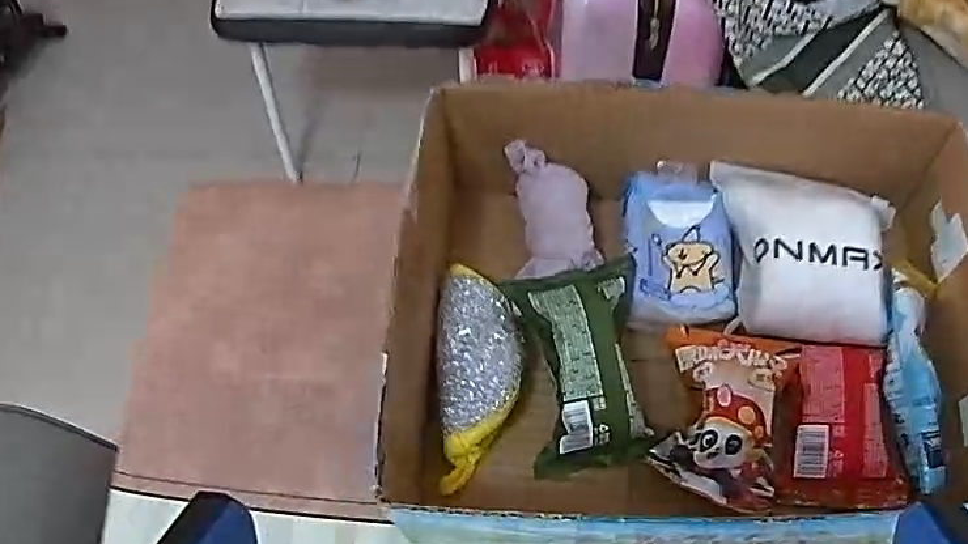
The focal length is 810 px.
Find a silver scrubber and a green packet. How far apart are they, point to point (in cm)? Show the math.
Silver scrubber: at (478, 365), depth ≈ 43.1 cm
Green packet: at (582, 378), depth ≈ 41.6 cm
Difference in the image plane ≈ 5.6 cm
Depth difference = 43.1 - 41.6 = 1.5 cm
Straight-line distance = √(difference in the image plane² + depth difference²) = √(5.6² + 1.5²) = 5.8 cm
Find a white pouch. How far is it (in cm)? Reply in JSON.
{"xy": [809, 256], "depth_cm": 45.1}
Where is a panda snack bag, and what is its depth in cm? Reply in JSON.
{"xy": [730, 430], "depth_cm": 41.9}
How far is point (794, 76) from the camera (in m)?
1.027
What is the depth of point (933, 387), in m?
0.421
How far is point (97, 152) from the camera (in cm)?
138.1
